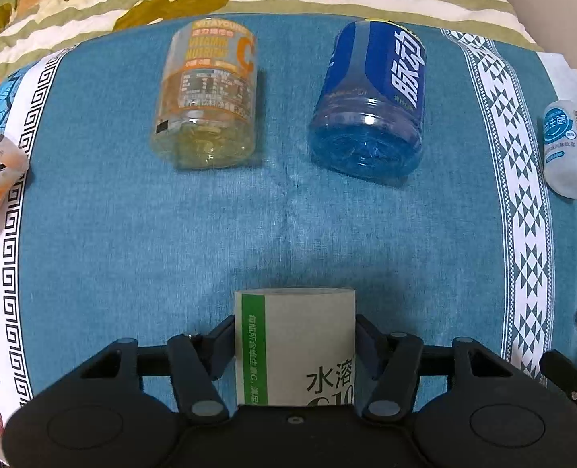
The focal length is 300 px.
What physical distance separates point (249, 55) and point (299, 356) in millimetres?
161

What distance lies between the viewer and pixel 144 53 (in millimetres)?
199

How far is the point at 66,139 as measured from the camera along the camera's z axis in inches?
7.39

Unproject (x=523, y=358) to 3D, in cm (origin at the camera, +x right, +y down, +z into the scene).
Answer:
(19.5, 10.0, 17.5)

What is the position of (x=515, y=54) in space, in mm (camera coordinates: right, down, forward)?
(257, -214, 222)

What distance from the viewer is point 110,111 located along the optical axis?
19.1 centimetres

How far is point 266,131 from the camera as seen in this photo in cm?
19.1

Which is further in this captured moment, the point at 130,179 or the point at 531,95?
the point at 531,95

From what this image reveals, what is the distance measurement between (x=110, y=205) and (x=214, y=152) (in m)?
0.087

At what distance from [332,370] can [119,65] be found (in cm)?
27.3

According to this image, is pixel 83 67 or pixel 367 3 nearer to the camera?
pixel 83 67

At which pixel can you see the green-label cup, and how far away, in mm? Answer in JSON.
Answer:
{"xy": [298, 345], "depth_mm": 113}

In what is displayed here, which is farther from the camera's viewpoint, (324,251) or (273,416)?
(324,251)

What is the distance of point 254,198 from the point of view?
18.5cm

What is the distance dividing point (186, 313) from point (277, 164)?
0.110 m

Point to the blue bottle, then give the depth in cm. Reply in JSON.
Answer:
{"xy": [372, 104], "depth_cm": 13.0}

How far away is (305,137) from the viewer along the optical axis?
0.191 metres

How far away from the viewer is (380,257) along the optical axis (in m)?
0.183

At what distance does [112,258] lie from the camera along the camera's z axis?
0.178 m

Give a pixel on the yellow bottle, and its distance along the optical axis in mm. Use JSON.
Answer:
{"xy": [207, 96], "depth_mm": 133}
